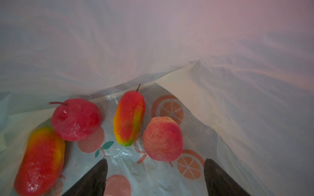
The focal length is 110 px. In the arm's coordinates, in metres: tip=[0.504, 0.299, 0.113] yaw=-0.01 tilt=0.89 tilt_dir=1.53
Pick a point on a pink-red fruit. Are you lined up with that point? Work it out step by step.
Pink-red fruit: at (163, 139)
Going straight down, the gripper lands at: (154, 159)
Gap right in the image ≈ 0.011 m
Gap up in the image ≈ 0.024 m
Image right, in the arm's axes = (cos(yaw), sin(yaw)) = (cos(-0.01), sin(-0.01)) = (1.000, -0.010)
Image up, in the arm's axes = (-sin(yaw), cos(yaw)) = (0.010, 1.000)
Move = gap right × image right + gap up × image up = 0.011 × (1.000, -0.010) + 0.024 × (0.010, 1.000) = (0.011, 0.024) m
New position = tip + move = (0.504, 0.299) + (0.011, 0.024) = (0.515, 0.323) m
Distance to move = √(0.011² + 0.024²) = 0.026 m
Lined up (within 0.02 m)? 0.026 ≥ 0.02, so no
